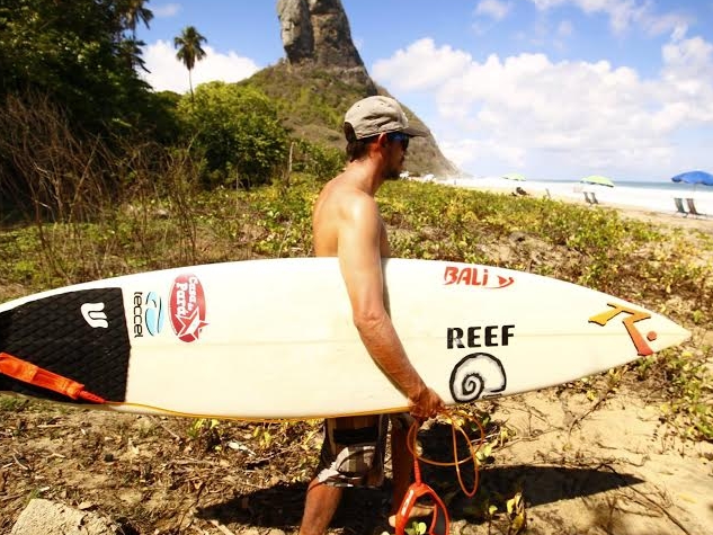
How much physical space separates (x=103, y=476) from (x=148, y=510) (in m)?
0.40

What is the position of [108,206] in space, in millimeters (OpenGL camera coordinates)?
(-2924, 727, -5185)

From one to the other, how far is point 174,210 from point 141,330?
383 cm

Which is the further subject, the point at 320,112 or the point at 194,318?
the point at 320,112

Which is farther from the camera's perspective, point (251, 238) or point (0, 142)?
point (251, 238)

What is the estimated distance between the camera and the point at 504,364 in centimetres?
212

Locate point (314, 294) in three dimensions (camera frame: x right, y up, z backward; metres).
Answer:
(-0.19, -0.13, -1.97)

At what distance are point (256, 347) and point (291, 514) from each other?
0.99 m

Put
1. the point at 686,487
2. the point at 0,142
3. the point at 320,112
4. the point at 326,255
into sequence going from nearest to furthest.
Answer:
the point at 326,255 < the point at 686,487 < the point at 0,142 < the point at 320,112

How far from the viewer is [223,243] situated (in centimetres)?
611

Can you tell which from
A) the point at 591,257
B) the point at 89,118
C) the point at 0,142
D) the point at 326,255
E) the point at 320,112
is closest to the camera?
the point at 326,255

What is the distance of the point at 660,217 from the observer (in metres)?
12.7

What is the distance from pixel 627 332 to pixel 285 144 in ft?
77.1

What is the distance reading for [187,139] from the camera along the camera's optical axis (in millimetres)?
20041

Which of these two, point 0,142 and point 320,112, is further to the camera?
point 320,112

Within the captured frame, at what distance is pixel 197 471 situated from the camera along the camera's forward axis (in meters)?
2.53

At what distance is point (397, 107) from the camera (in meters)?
1.72

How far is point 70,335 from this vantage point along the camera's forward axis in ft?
6.68

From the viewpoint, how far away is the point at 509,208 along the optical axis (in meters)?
9.11

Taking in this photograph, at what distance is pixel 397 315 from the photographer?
6.58ft

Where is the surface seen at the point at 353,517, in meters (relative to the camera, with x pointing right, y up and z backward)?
(-0.01, -1.35, -2.23)

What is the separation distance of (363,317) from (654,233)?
26.5 ft

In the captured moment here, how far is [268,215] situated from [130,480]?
5367 mm
